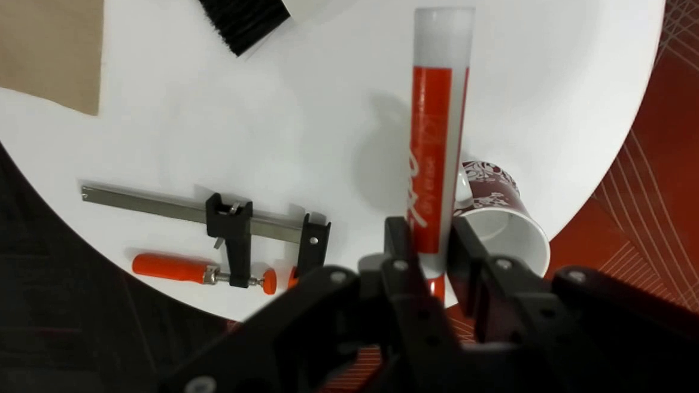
The mug at (494, 190) sits 0.351 metres from the camera.
Point (352, 273) and the mug at (494, 190) sit about 0.256 metres from each other.
From where the picture was taken, the marker at (432, 154) is about 0.136 metres away.
In the depth comparison of point (452, 223) and point (523, 212), the closer one is point (452, 223).
